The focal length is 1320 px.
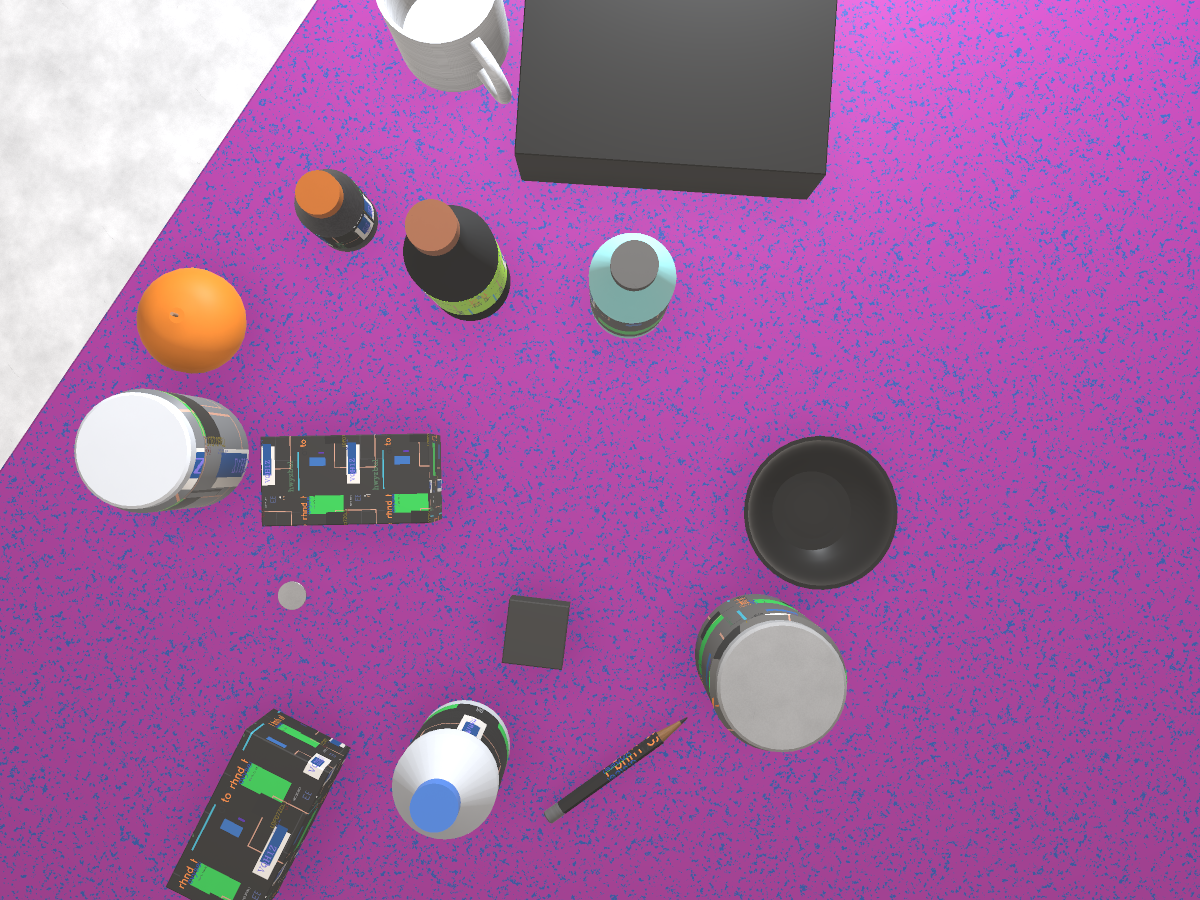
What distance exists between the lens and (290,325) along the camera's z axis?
0.986m

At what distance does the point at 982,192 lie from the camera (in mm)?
987

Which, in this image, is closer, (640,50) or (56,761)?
(640,50)

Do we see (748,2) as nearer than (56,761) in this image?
Yes

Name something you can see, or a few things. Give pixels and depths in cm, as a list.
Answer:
- pencil [610, 772]: 97.3 cm
- bottle [631, 284]: 80.9 cm

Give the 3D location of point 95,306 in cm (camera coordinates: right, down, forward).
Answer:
(-64.7, -18.4, 168.7)

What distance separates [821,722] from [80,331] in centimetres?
122.0

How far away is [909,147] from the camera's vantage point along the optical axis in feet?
3.240

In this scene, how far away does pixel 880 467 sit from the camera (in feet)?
3.082

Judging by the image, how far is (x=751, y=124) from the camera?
0.901 metres

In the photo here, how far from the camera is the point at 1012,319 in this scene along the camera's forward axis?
98.6 centimetres

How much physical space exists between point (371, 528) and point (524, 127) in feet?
1.034

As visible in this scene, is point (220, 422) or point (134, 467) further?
point (220, 422)

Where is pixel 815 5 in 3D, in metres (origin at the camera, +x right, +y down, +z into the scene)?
(0.148, -0.305, 0.902)

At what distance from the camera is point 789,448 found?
0.949 meters

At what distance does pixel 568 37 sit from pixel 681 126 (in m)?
0.099

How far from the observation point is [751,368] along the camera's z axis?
98.6cm

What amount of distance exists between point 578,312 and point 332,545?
0.254 meters
